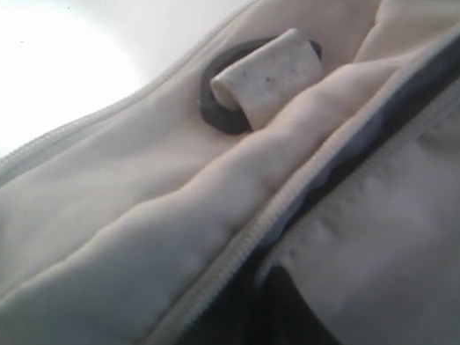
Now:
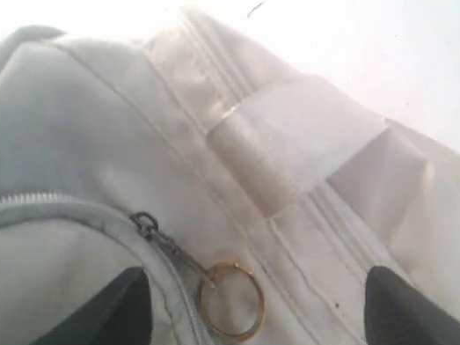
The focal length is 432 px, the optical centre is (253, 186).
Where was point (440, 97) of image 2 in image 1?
out of view
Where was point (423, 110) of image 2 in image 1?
out of view
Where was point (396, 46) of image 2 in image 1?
out of view
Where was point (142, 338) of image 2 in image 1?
on the gripper
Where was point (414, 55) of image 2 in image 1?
out of view
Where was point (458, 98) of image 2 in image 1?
out of view
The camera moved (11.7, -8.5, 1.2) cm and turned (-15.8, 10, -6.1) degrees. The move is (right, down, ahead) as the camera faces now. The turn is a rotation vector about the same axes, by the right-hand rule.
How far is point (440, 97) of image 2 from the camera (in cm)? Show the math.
In image 1: out of view, so can't triangulate
Depth by eye: about 27.9 cm
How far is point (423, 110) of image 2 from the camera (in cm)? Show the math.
In image 1: out of view, so can't triangulate
Depth by eye: about 27.7 cm
